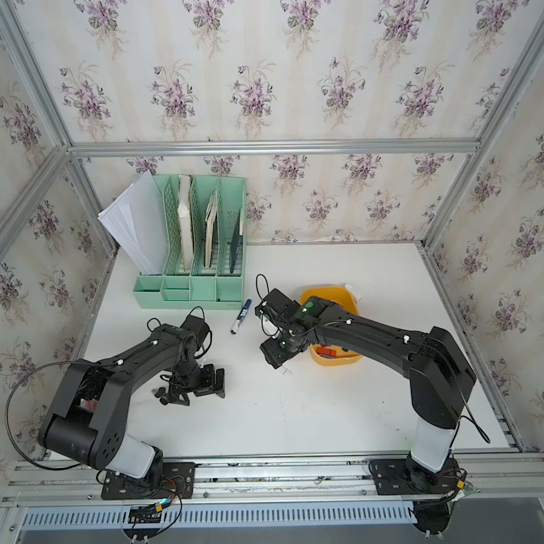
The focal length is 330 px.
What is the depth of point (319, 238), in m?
1.265
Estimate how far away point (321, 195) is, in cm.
114.0
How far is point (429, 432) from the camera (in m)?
0.564
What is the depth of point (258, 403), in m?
0.860
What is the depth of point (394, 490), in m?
0.732
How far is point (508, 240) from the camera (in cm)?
90.0
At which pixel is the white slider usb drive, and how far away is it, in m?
(256, 405), 0.859 m
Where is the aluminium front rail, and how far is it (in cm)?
(518, 475), 76.9 cm
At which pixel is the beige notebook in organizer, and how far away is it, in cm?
(212, 209), 103.0 cm
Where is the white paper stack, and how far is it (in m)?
(137, 219), 0.971 m
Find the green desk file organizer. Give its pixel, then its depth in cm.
(204, 269), 115.0 cm
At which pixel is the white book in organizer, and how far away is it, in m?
(185, 207), 0.945 m
